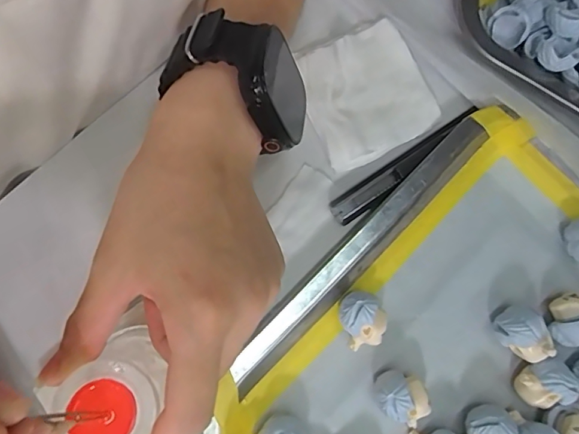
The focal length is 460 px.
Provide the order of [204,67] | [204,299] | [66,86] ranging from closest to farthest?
[204,299], [204,67], [66,86]

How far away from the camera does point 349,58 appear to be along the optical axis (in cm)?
27.5

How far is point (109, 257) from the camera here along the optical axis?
17.9 centimetres

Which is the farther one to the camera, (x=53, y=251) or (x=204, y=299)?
(x=53, y=251)

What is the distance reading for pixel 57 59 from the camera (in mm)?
189

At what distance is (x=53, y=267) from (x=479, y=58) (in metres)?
0.27

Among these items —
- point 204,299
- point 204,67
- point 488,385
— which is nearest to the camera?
point 204,299

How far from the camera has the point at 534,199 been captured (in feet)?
0.90

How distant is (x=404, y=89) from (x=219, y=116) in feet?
0.44

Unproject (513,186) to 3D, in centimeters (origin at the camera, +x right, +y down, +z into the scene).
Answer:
(13.2, -1.8, 27.5)

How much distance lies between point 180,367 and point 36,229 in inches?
5.67

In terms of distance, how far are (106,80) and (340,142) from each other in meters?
0.13

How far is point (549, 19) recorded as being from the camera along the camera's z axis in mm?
270

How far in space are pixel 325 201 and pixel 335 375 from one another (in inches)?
3.76

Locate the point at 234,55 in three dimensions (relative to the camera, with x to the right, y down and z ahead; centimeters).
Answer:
(-2.2, -6.4, 18.3)

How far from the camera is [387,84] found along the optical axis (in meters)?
0.27

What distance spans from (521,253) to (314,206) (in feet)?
0.40

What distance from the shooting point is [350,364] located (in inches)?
9.75

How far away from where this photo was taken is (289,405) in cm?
24.3

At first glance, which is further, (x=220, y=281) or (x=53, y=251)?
(x=53, y=251)

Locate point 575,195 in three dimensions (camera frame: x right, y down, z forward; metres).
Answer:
(0.167, -0.012, 0.272)

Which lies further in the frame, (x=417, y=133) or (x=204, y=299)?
(x=417, y=133)

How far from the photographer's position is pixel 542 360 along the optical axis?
238 millimetres
